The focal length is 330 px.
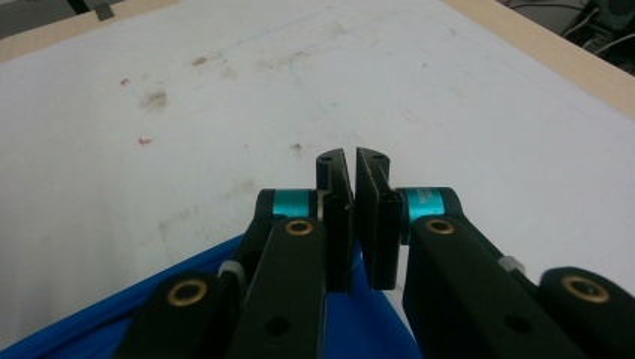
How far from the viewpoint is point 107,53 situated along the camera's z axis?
375 millimetres

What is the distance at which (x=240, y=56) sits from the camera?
35.0cm

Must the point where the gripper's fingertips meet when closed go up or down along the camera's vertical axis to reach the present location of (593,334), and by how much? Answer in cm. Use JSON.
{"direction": "down", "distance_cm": 1.7}

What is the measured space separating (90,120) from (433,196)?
339mm

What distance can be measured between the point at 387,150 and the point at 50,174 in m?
0.285

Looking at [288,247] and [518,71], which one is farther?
[518,71]

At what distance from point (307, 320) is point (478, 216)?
0.207 metres

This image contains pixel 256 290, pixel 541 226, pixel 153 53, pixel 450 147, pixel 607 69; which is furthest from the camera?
pixel 153 53

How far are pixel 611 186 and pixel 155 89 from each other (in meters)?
0.399

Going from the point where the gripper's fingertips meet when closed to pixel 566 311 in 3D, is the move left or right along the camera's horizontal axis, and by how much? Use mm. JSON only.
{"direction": "right", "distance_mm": 33}

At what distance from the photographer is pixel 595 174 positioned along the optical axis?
0.772 feet

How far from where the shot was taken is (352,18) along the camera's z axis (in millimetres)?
376

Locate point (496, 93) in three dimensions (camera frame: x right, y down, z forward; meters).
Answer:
(0.161, -0.077, 0.290)

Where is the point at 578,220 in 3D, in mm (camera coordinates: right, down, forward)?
(175, 28, 216)

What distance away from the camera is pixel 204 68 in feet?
1.125

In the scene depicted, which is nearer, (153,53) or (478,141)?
(478,141)

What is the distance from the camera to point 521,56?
316mm

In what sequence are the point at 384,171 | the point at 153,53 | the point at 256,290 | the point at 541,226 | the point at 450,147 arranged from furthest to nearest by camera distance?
the point at 153,53
the point at 450,147
the point at 541,226
the point at 384,171
the point at 256,290

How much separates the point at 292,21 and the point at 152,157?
0.227 metres

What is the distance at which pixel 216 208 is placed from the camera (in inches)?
9.55

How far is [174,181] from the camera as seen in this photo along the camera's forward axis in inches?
10.25

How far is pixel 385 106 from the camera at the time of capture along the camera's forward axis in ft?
0.953

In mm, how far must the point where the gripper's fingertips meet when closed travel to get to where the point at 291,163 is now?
153

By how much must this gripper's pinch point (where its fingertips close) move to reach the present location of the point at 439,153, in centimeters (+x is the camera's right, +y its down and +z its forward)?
(8.8, -2.7, 14.4)

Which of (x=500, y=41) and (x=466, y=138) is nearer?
(x=466, y=138)

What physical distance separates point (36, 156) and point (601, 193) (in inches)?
17.92

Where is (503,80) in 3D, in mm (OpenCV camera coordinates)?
(173, -92, 299)
